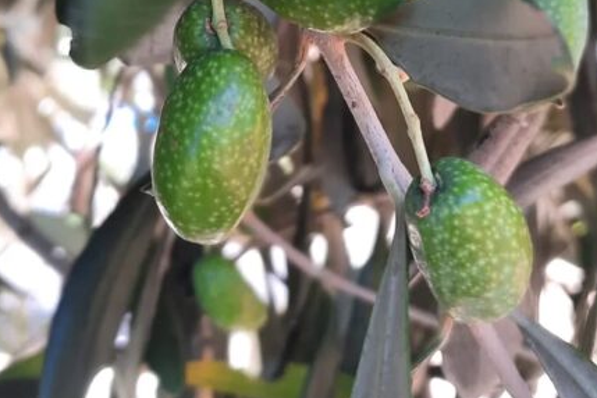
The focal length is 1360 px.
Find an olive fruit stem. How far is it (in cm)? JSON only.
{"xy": [404, 107], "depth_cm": 15.1}
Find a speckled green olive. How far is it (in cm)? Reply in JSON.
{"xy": [212, 146], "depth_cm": 15.3}
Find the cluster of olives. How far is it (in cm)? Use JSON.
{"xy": [347, 2], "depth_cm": 14.4}
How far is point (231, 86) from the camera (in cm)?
15.3
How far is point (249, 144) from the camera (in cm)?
15.6
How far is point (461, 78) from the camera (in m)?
0.140
